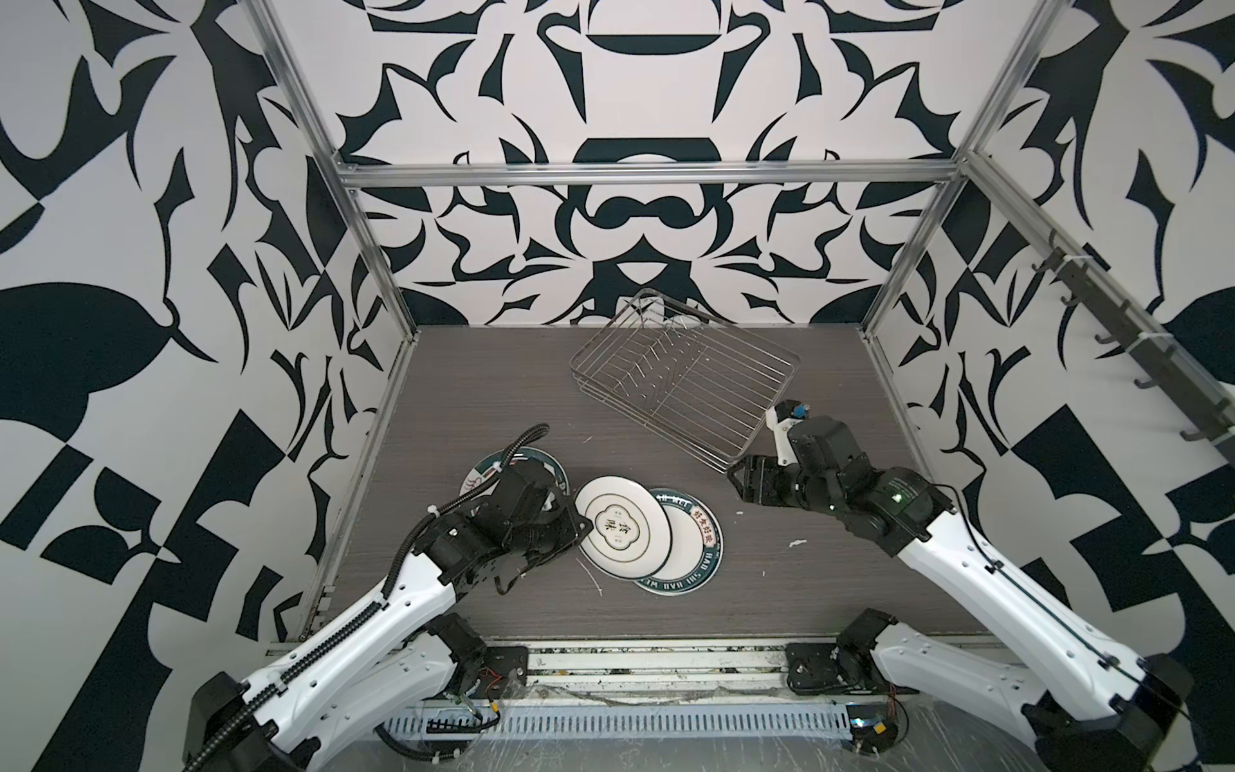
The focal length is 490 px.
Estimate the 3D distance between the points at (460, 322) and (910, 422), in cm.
110.8
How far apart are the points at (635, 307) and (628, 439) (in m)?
0.353
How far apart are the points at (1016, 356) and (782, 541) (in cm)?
50.3
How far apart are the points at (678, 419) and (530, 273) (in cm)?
48.7
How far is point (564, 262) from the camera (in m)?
1.121
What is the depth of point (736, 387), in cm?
108.9
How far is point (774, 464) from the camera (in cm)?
66.0
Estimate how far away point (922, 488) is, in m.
0.510
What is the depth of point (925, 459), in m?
1.054
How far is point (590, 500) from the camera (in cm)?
79.9
